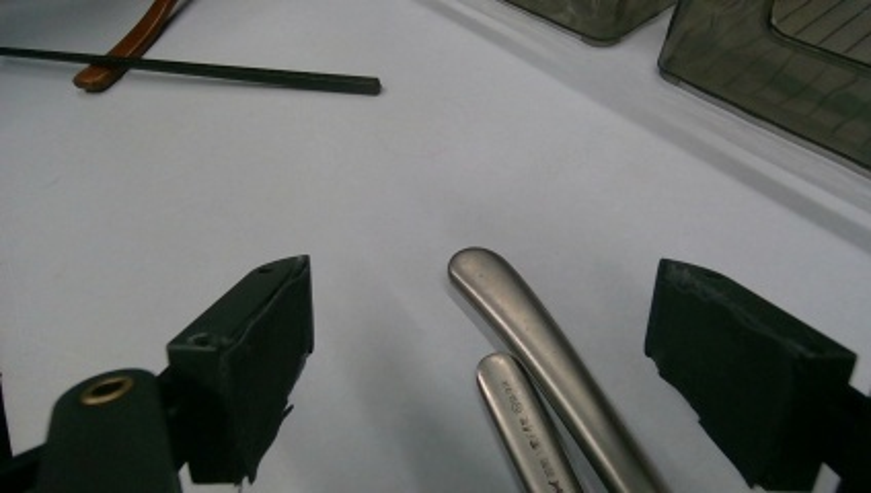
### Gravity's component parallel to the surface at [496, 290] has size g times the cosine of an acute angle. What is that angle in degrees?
~88°.

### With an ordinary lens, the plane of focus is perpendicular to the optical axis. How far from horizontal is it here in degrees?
~36°.

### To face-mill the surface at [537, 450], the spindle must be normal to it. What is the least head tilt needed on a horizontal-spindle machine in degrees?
~83°.

